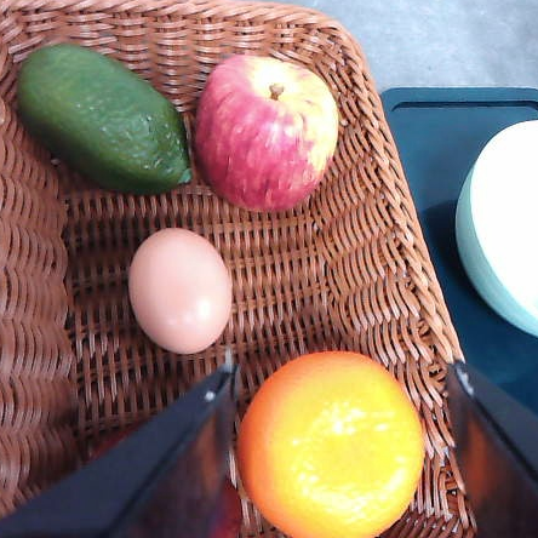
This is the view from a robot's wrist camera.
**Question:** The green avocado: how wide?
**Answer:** Close to 0.053m.

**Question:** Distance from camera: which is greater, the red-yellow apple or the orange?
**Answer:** The red-yellow apple sits farther back.

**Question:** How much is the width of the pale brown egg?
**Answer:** The pale brown egg: about 0.044m.

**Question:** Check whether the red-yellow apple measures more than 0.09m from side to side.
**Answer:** no

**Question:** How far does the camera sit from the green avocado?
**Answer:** Close to 0.245m.

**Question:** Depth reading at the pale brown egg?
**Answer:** 0.239m.

